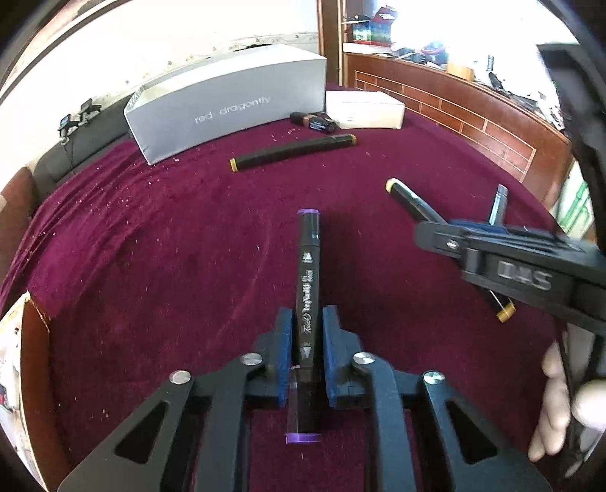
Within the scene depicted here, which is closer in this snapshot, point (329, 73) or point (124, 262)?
point (124, 262)

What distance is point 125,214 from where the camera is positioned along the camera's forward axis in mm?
203

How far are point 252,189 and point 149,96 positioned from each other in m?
0.339

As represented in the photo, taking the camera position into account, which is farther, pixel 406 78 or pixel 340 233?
pixel 406 78

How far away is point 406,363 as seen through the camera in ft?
0.357

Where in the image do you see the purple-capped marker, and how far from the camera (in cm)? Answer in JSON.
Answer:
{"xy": [308, 273], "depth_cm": 12.8}

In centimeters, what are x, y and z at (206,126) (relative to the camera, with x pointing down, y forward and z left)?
(-17.8, 26.3, 13.4)

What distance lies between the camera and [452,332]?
116 millimetres

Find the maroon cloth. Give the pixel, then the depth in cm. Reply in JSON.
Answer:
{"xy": [171, 265], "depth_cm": 15.7}

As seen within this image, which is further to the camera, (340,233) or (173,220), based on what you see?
(173,220)

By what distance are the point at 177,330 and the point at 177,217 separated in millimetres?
111

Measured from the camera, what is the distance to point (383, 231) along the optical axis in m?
0.167

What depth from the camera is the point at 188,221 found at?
7.29 inches

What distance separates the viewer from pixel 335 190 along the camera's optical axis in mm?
199

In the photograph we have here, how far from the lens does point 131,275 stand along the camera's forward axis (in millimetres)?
152

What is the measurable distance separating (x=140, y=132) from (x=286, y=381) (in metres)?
0.326

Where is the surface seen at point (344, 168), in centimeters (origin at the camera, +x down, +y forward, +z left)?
(-8.8, 22.0, -4.0)

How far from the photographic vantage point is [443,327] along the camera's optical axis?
11.8 cm

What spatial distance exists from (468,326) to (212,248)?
0.187 metres
